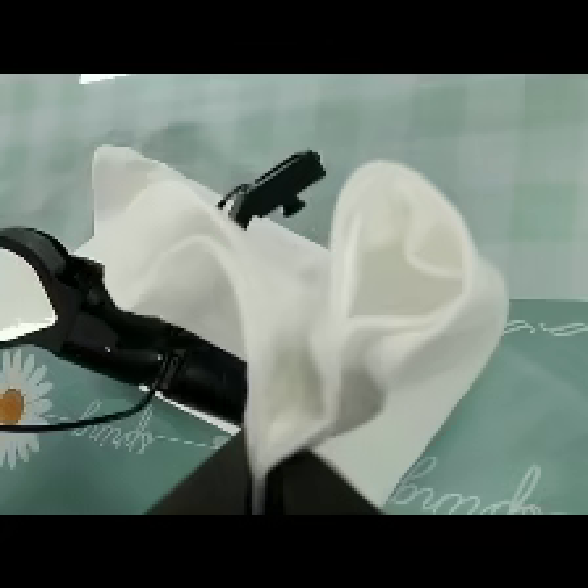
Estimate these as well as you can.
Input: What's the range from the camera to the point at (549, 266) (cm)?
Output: About 39.2 cm.
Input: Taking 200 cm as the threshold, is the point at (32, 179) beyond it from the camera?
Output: No.
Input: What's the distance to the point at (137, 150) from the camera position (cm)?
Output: About 59.0 cm.
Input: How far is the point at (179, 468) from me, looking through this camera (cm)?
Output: About 49.4 cm.
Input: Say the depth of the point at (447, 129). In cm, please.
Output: About 44.1 cm.
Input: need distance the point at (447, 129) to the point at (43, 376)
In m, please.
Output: About 0.423 m.
